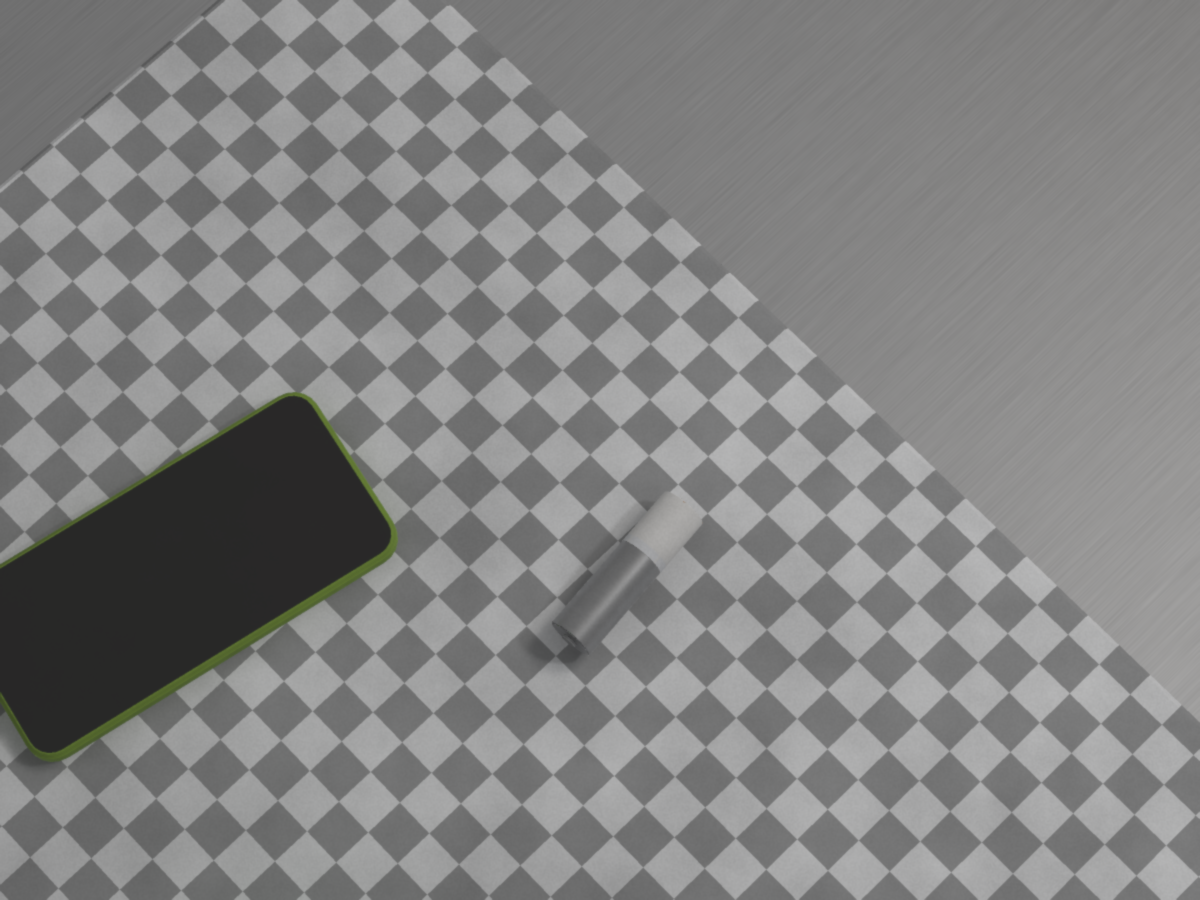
What's farther from the viewpoint: the spot at pixel (x=757, y=138) or the phone seen at (x=182, y=574)?
Answer:
spot at pixel (x=757, y=138)
Q: distance between the battery seen at (x=627, y=573) and the phone seen at (x=182, y=574) in mm? Number only.
Answer:
164
How far is it from the spot at pixel (x=165, y=626) over to the spot at pixel (x=124, y=705) in mm? Number only.
Answer:
32
Say the depth of the battery seen at (x=627, y=573). [mm] Number only.
Answer:
1093
